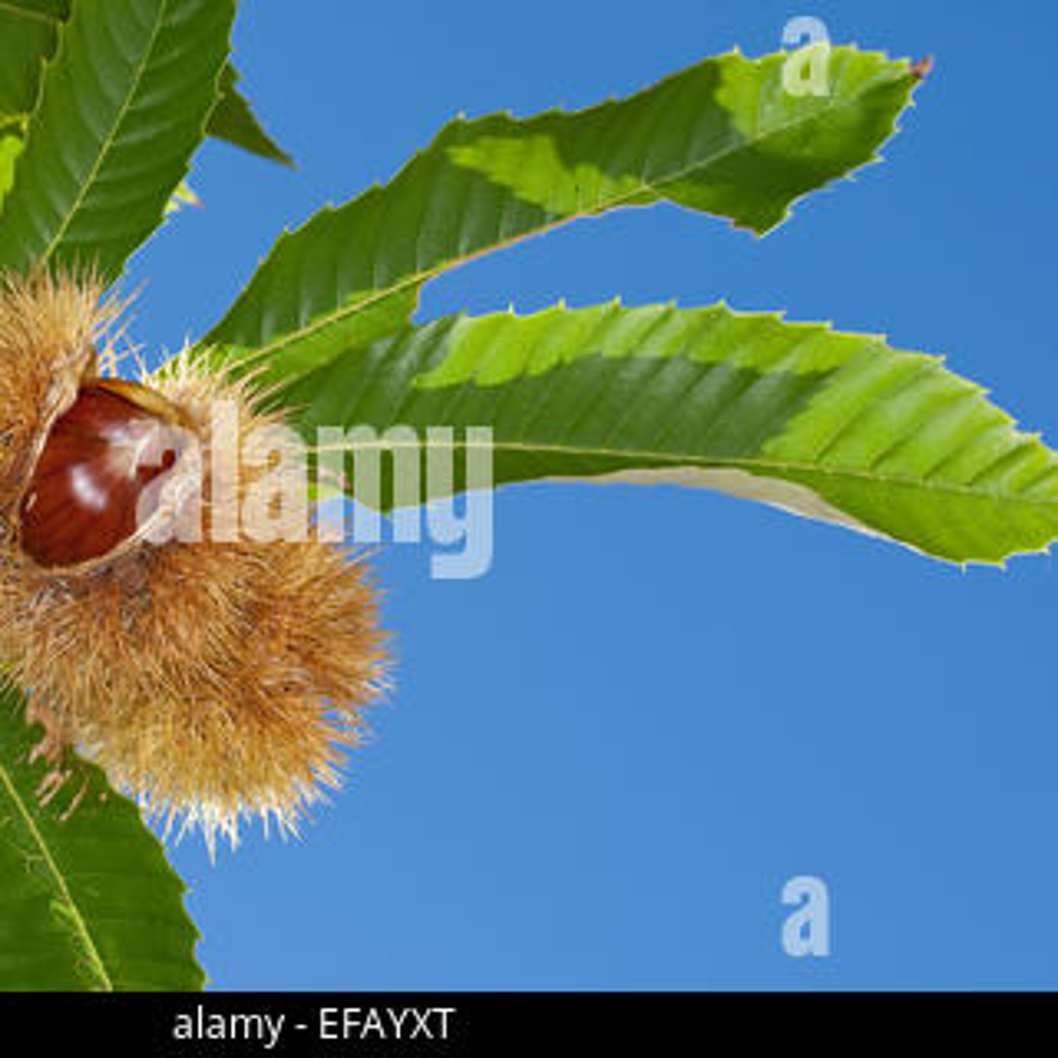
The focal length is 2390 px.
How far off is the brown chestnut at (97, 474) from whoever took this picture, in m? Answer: The brown chestnut at (97, 474) sits about 0.334 meters away.
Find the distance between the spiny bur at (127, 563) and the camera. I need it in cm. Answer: It's roughly 33.8 centimeters from the lens.
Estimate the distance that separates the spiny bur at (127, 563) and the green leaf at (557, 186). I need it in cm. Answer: Roughly 8.4 centimeters.
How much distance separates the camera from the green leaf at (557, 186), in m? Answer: 0.349 meters.
